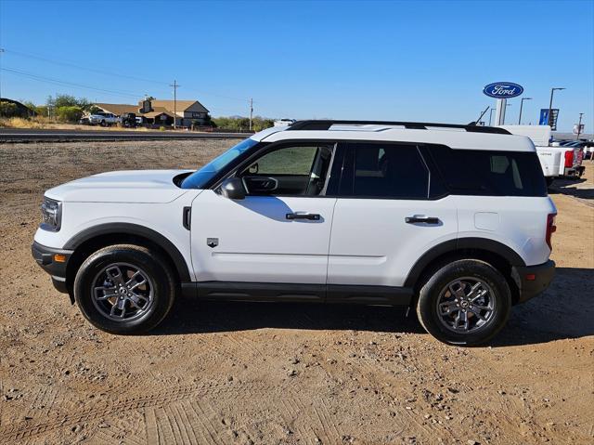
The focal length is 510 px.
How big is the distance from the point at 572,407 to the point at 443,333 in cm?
116

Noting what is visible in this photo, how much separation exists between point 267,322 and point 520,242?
2.38 metres

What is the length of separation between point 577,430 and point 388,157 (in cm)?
247

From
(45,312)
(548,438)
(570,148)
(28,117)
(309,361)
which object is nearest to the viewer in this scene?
(548,438)

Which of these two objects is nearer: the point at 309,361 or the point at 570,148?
the point at 309,361

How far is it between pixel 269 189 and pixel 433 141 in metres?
1.99

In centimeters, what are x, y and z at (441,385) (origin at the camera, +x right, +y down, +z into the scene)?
(109, 122, 384)

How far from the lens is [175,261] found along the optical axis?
438cm

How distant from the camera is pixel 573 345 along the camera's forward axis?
469 centimetres

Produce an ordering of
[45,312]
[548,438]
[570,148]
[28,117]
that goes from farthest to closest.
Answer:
1. [28,117]
2. [570,148]
3. [45,312]
4. [548,438]

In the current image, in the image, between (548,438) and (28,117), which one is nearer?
(548,438)

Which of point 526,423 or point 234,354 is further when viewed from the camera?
point 234,354

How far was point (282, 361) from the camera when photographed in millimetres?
4098

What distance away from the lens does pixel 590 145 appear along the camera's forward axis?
150 ft

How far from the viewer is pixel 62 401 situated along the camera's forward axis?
3395mm

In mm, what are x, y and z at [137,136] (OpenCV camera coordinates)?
(-12411, -6730, 39719)

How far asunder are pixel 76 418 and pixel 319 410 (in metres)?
1.56

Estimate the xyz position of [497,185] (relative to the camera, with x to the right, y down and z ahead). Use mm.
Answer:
(1752, -324, 4441)

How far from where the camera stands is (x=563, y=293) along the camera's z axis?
20.0ft

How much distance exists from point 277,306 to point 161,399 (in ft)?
6.54

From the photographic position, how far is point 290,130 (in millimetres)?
4578

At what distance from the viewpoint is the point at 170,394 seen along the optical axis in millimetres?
3559

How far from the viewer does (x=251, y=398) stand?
11.6 ft
